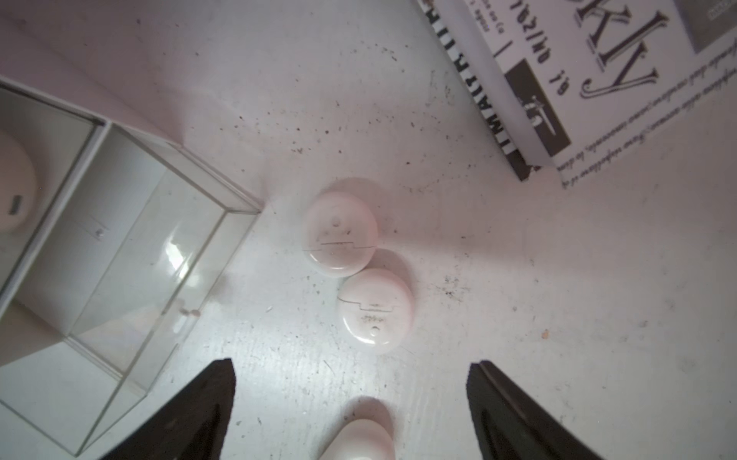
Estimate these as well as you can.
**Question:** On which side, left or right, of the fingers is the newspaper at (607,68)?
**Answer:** right

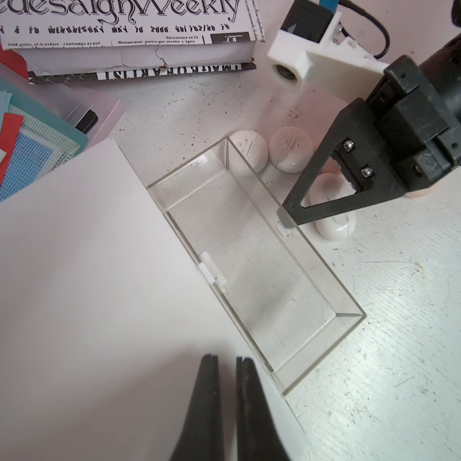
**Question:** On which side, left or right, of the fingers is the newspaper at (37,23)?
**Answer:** left

